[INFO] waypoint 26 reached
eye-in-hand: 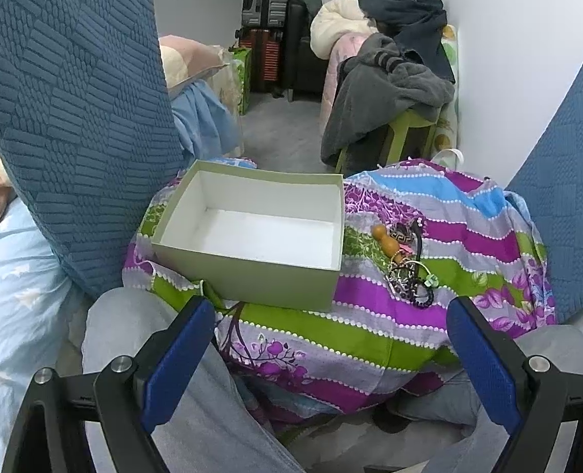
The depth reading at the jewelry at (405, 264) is 49.8 centimetres.
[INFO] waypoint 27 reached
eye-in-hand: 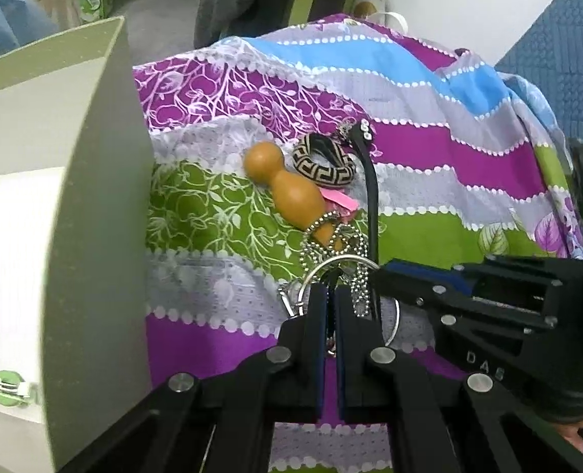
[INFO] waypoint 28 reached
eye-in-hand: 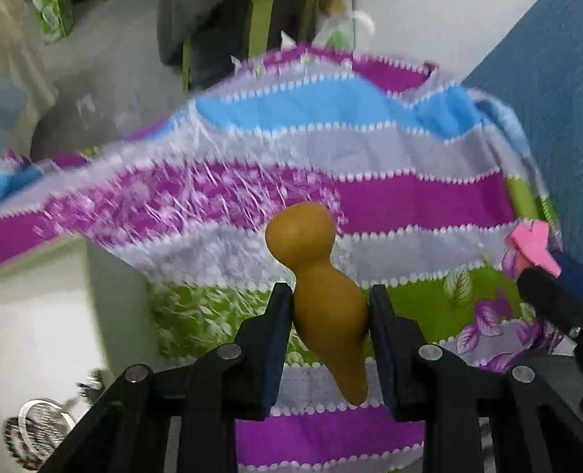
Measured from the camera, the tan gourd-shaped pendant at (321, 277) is 11.9 centimetres away.
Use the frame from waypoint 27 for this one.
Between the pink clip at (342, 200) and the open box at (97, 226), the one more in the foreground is the open box.
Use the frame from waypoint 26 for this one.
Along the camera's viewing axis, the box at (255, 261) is 36.4 centimetres out.
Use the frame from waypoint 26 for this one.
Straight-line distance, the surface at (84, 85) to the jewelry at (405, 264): 55.1 centimetres.
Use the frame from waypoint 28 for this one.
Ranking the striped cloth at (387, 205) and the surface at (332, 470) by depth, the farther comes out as the striped cloth at (387, 205).
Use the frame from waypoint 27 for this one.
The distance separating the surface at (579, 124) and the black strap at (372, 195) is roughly 28.7 centimetres.
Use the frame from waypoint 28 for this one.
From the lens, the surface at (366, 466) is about 20.2 centimetres away.
